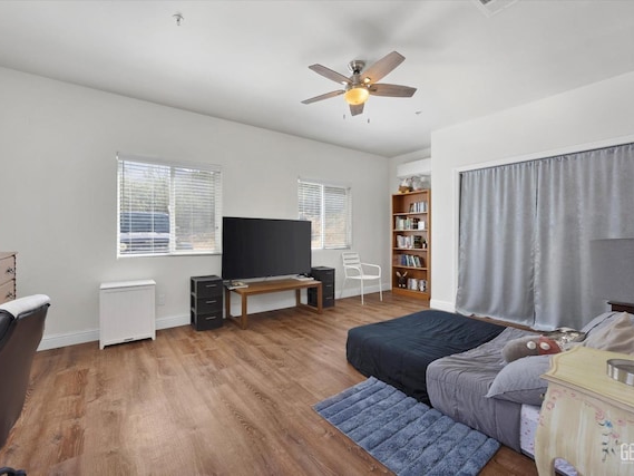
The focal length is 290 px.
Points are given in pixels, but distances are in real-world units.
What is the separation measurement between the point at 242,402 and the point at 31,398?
1.61m

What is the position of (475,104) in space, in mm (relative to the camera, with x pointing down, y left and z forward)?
(-1715, -2020, 3854)

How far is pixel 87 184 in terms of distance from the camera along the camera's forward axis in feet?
10.9

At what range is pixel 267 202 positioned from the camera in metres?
4.71

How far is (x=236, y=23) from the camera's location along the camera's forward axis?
2315 mm

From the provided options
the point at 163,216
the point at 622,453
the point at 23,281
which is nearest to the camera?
the point at 622,453

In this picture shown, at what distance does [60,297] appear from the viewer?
315 centimetres

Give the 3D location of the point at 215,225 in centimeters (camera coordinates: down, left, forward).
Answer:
(-18, 149, 425)

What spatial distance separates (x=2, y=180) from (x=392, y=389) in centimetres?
422

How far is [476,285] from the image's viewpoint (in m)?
4.43

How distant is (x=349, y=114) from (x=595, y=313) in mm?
3781

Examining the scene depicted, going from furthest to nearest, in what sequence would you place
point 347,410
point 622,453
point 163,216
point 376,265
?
point 376,265, point 163,216, point 347,410, point 622,453

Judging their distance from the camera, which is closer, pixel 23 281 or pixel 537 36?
pixel 537 36

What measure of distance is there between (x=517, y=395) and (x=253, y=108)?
3.94 m

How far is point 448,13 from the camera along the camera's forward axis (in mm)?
2236

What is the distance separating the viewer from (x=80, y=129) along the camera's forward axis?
3256mm

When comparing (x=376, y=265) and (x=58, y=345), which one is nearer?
(x=58, y=345)

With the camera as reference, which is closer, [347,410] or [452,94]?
[347,410]

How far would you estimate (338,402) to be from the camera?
85.8 inches

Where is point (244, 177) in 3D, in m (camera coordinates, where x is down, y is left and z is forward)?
(-0.92, 1.11, 4.46)

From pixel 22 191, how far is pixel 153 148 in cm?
138

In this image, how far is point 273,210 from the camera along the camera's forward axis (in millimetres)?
4767

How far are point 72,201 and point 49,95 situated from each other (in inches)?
44.9
